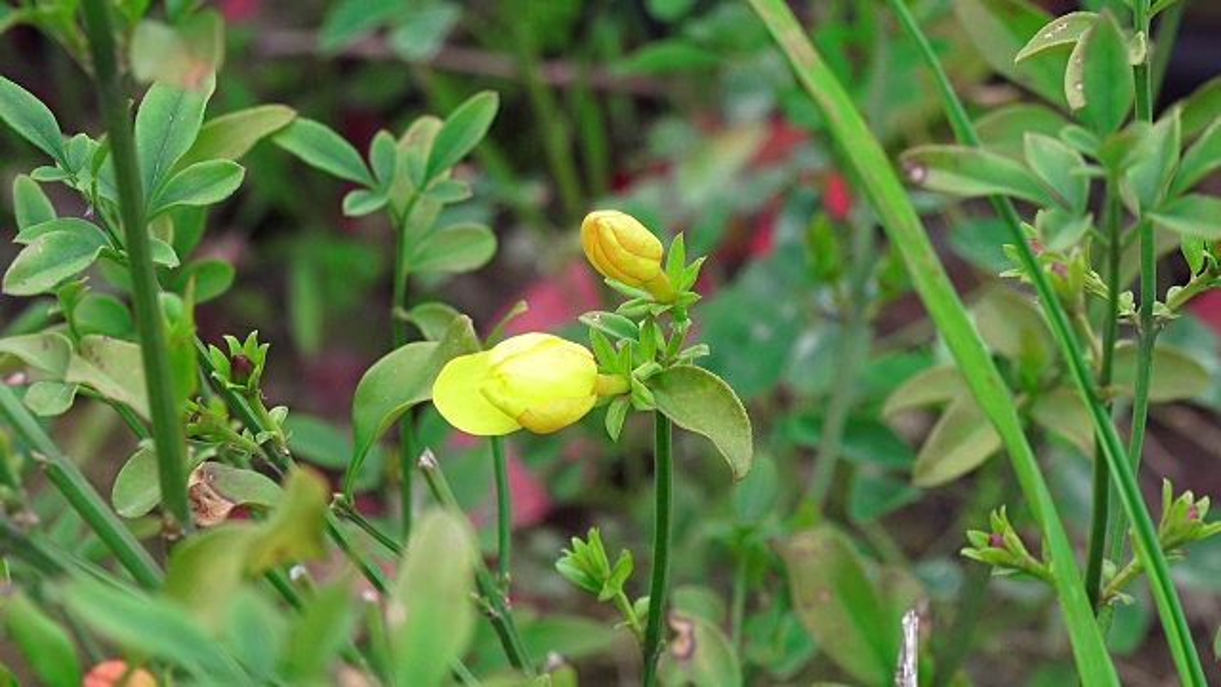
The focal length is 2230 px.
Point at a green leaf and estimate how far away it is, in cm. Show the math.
Pixel: (401, 386)
Endpoints: (344, 489), (466, 317)
Span in the image = √((466 − 344)² + (489 − 317)²) = 211 px
Physical span ≈ 2.4 cm
Distance from the camera = focal length × physical span / span in the image = 2230 × 2.4 / 211 = 25.4 cm
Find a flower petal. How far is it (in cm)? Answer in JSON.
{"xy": [470, 397], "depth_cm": 23.6}
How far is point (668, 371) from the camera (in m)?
0.231
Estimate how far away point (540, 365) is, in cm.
23.2
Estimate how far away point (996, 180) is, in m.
0.220
